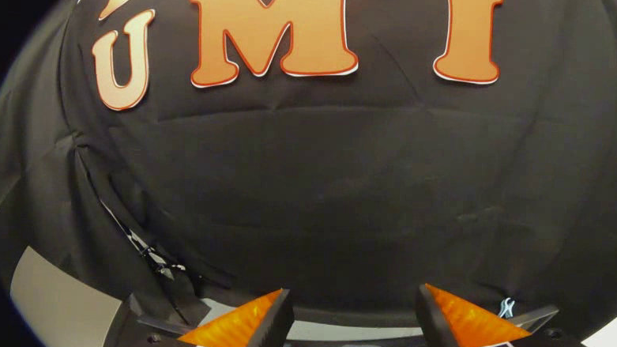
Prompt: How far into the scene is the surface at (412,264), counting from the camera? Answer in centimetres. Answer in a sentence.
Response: Along the camera's viewing axis, the surface at (412,264) is 70.4 centimetres out.

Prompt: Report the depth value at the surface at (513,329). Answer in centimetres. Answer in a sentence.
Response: The surface at (513,329) lies at roughly 6.5 centimetres from the camera.

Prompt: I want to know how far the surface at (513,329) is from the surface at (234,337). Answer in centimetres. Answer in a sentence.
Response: The surface at (513,329) and the surface at (234,337) sit about 12.6 centimetres from each other.

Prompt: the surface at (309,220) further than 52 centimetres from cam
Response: yes

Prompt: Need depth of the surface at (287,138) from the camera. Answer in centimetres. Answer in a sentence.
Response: The camera's distance to the surface at (287,138) comes out to 58.5 centimetres.

